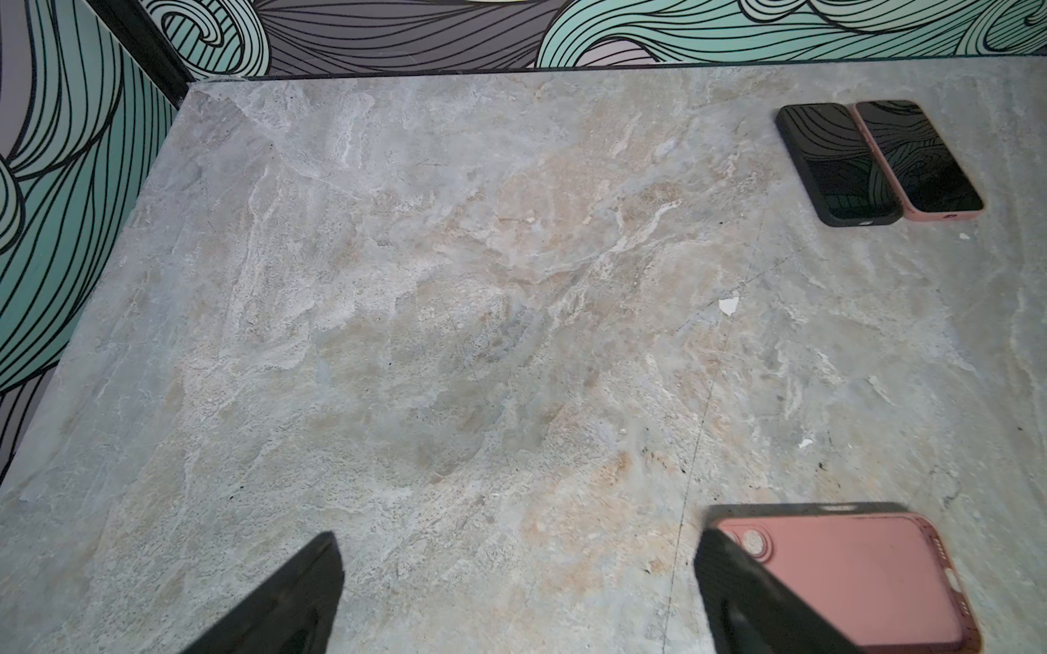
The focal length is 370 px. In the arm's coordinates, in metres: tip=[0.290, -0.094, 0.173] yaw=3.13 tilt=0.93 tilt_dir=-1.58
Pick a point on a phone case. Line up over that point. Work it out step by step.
Phone case: at (849, 571)
Going straight down, the gripper lands at: (514, 538)
Gap right in the picture ≈ 0.216 m
Gap up in the picture ≈ -0.019 m
Picture right, in the arm's axes = (cos(yaw), sin(yaw)) = (cos(3.13), sin(3.13)) = (-1.000, 0.012)
Picture up, in the arm's axes = (-sin(yaw), cos(yaw)) = (-0.012, -1.000)
Move = gap right · picture right + gap up · picture up = 0.216 · (-1.000, 0.012) + (-0.019) · (-0.012, -1.000) = (-0.216, 0.022) m
Goal = tip + move = (0.290, -0.094) + (-0.216, 0.022) = (0.074, -0.072) m
Length of the move = √((-0.216)² + 0.022²) = 0.217 m
Already lined up (within 0.02 m)? 0.217 ≥ 0.02, so no
